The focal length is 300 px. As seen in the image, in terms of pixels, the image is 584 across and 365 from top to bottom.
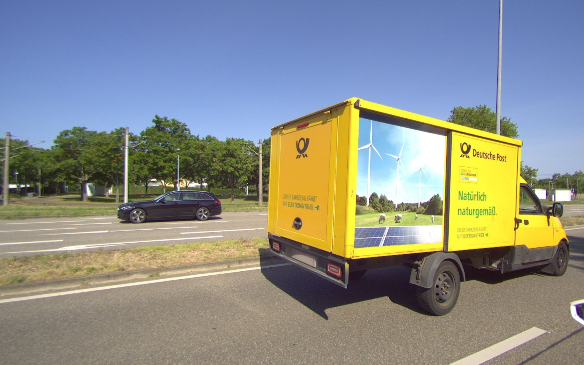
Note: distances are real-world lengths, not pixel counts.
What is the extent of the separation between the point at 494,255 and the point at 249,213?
3797 mm

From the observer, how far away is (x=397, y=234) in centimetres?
314

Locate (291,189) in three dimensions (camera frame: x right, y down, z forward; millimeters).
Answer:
(-22, 44, 2558)

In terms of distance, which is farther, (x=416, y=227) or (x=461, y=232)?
(x=461, y=232)

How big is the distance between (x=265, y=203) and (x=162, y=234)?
7789 mm

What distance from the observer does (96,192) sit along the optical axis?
68.1 m

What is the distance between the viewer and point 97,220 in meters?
13.6

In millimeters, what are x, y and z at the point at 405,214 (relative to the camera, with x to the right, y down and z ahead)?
(1202, 313, 3223)

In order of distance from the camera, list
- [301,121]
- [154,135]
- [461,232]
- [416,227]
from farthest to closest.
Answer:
[154,135]
[461,232]
[416,227]
[301,121]

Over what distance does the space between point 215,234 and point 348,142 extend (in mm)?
6964

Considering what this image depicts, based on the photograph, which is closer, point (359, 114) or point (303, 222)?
point (303, 222)

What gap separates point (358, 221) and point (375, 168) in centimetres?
55

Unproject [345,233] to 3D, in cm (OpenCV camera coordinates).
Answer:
(48, 44, 283)

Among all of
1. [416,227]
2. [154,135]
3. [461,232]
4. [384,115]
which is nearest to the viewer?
[384,115]

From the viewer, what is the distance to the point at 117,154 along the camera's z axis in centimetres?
4102

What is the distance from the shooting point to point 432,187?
3478mm

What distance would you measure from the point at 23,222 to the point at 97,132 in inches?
1128

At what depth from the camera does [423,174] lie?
3.37 metres

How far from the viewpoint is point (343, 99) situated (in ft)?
8.91

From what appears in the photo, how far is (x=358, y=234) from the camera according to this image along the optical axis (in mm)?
2936

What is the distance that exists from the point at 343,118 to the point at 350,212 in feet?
2.84

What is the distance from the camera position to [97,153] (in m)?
39.7

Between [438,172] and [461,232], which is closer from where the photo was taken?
[438,172]
